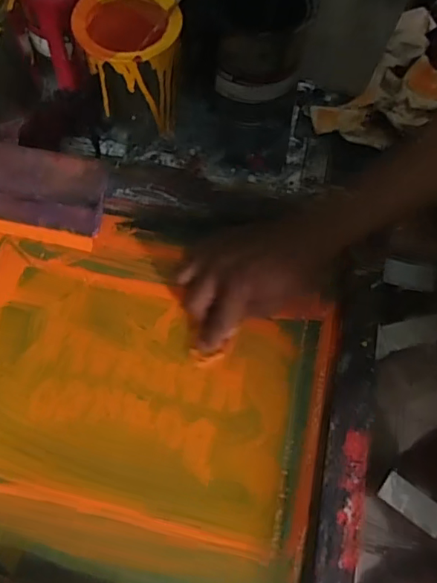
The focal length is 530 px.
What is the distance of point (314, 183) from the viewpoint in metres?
0.602

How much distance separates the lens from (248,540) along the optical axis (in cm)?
45.1

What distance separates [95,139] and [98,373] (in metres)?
0.283

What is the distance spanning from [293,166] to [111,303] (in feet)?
0.874

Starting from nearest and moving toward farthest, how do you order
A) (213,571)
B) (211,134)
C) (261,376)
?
1. (213,571)
2. (261,376)
3. (211,134)

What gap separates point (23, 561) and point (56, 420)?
0.110m

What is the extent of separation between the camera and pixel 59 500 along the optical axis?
1.511ft

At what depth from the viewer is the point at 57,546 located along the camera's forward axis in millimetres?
450

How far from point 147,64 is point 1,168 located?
18.7cm

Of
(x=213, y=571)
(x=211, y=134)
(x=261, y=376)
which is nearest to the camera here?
(x=213, y=571)

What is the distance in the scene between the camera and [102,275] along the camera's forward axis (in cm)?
53.1

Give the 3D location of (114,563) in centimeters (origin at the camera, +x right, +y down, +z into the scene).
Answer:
(-8.6, 21.7, 44.6)

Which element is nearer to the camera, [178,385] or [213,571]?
[213,571]

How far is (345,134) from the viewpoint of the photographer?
0.624 m

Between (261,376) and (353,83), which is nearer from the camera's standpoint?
(261,376)

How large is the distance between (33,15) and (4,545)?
51.3cm

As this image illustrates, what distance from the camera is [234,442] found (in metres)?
0.474

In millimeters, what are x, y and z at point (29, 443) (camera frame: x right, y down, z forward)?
(-171, 134, 475)

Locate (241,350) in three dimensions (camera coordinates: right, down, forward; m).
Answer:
(0.019, 0.051, 0.500)

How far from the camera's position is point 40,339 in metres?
0.508

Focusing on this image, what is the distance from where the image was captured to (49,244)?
0.539 meters

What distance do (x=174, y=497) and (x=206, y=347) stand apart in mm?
128
